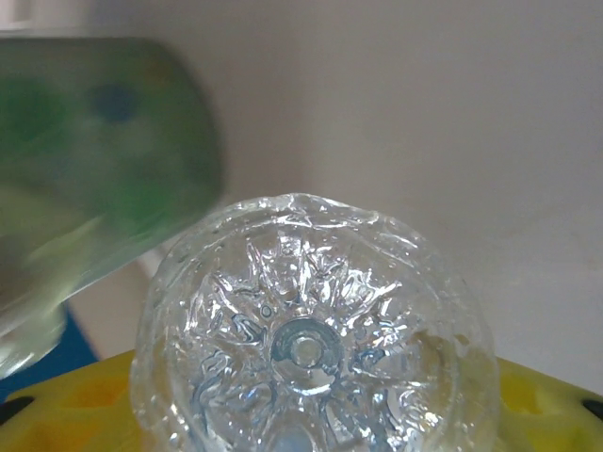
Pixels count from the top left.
Estimate the distance between the camera and the point at column 38, row 16. Give it in cm. Answer in a sentence.
=> Measured from the camera, the point at column 38, row 16 is 55.4 cm away.
How much distance separates the camera from the point at column 208, row 179 (cm)? Answer in a sentence.
=> The camera sees the point at column 208, row 179 at a depth of 37.7 cm.
Depth comparison between the point at column 449, row 143 and the point at column 229, row 94: which is farther? Answer in a sentence.
=> Between the point at column 449, row 143 and the point at column 229, row 94, the more distant from the lens is the point at column 229, row 94.
What distance separates the point at column 422, row 161 from the camera (cm)? Answer in a sentence.
=> The point at column 422, row 161 sits 24.2 cm from the camera.
Find which of the point at column 35, row 210 and the point at column 527, row 133 lies farther from the camera. Answer in a sentence.
=> Of the point at column 35, row 210 and the point at column 527, row 133, the camera is farther from the point at column 35, row 210.
